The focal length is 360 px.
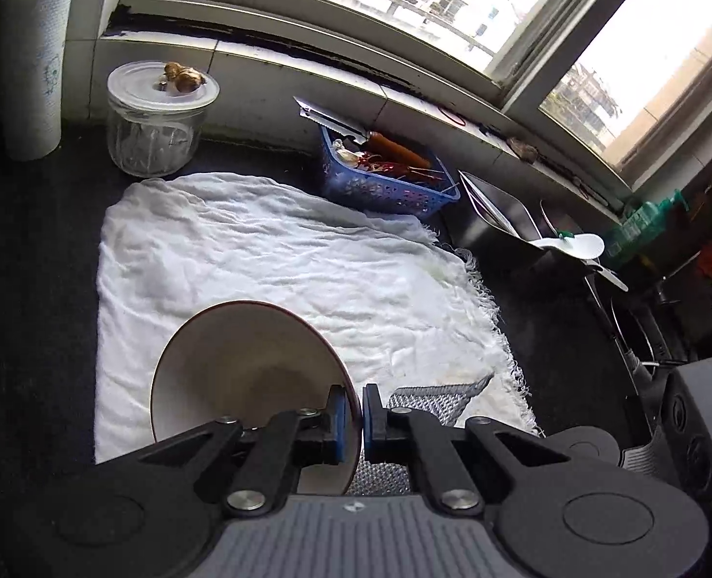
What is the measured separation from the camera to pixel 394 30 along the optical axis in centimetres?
38.9

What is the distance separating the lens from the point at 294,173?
385mm

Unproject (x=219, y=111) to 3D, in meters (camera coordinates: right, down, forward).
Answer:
(-0.147, -0.196, 0.343)

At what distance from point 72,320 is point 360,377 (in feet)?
0.698

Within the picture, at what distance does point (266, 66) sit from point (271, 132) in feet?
0.269

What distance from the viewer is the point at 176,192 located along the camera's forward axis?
0.911 ft

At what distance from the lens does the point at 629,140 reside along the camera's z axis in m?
0.674

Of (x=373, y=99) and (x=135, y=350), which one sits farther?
(x=373, y=99)

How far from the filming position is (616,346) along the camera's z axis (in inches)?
21.04

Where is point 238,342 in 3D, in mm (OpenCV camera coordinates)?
(-62, 28, 183)

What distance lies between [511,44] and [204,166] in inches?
19.55

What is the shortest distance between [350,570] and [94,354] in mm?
219

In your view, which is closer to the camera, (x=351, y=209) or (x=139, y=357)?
(x=139, y=357)

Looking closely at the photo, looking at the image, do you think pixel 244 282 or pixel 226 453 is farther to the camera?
pixel 244 282

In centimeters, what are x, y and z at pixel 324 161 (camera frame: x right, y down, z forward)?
(-3.2, -13.2, 35.8)

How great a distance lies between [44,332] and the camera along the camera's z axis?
172 mm

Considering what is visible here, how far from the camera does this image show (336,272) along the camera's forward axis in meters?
0.317

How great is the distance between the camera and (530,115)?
0.501m

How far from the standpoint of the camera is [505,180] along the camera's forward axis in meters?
0.526

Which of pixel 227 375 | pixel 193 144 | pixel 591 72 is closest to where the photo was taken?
pixel 227 375

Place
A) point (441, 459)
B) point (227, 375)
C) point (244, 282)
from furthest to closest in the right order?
1. point (244, 282)
2. point (227, 375)
3. point (441, 459)

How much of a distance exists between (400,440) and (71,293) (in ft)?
0.777

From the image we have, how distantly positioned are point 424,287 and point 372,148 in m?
0.171
